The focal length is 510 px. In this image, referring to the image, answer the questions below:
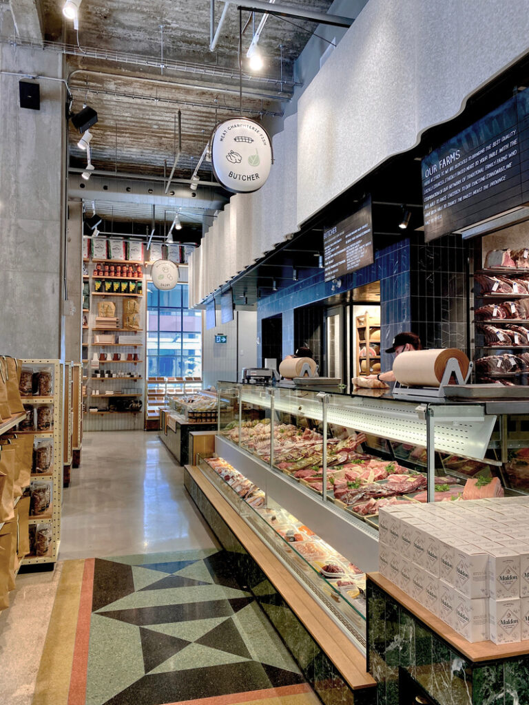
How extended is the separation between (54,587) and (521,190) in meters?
3.85

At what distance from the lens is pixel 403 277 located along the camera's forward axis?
16.8 ft

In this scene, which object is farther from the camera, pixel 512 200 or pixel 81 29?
pixel 81 29

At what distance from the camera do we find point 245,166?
4188 mm

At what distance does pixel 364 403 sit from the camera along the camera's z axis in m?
2.62

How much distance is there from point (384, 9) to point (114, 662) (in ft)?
13.3

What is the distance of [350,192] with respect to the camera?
403 centimetres

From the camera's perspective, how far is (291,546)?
2984mm

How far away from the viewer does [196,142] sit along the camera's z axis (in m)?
8.44

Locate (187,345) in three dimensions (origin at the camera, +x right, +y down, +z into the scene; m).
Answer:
(-2.15, -0.18, 14.36)

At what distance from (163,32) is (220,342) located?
30.0 ft

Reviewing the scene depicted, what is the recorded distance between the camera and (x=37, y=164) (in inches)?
197

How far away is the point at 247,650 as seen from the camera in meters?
2.73

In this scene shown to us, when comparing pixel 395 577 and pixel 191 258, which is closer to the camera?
pixel 395 577

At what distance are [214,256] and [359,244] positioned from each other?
5.13 metres

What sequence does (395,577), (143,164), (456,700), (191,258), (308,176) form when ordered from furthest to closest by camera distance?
(191,258), (143,164), (308,176), (395,577), (456,700)

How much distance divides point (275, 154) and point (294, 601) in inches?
175

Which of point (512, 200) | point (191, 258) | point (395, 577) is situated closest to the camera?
point (395, 577)

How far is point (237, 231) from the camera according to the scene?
279 inches

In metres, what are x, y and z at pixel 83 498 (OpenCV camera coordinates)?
(-2.17, 1.75, 6.16)

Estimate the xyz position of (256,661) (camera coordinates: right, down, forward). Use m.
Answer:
(-0.04, 1.58, 2.62)

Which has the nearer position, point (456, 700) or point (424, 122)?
point (456, 700)

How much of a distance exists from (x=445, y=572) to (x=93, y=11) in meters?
6.16
